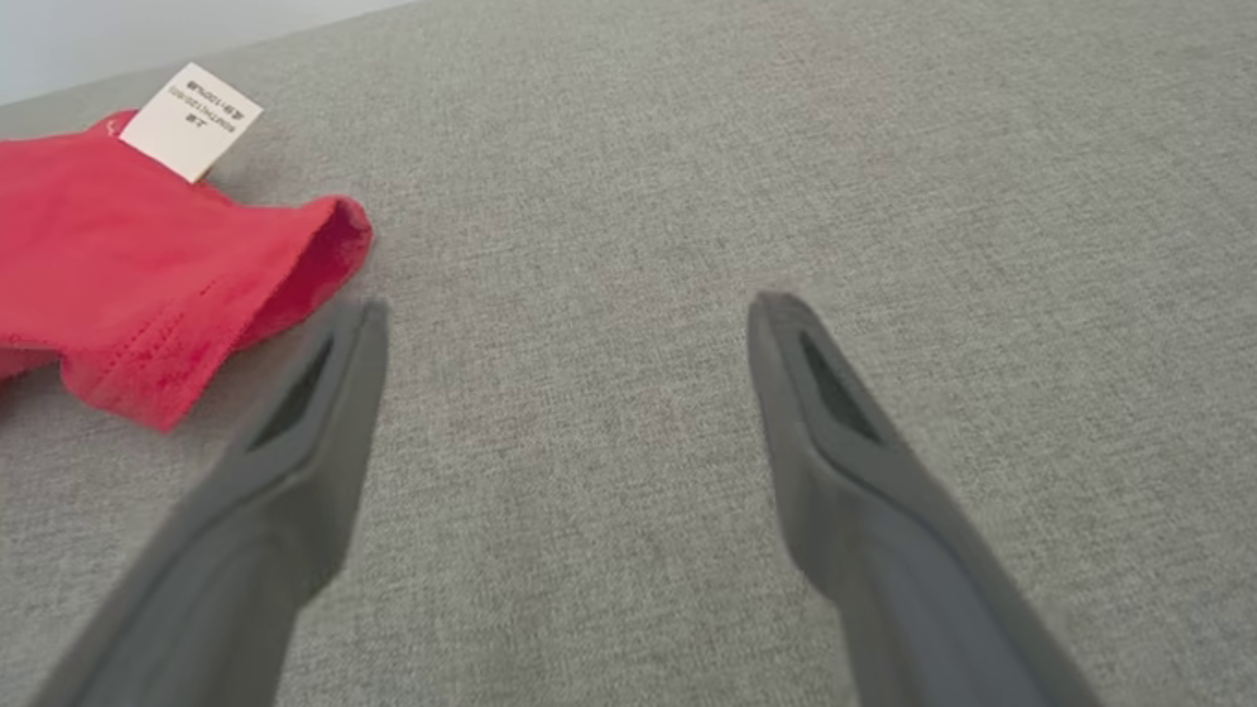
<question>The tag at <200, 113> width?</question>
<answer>I'd estimate 3.0 cm.</answer>
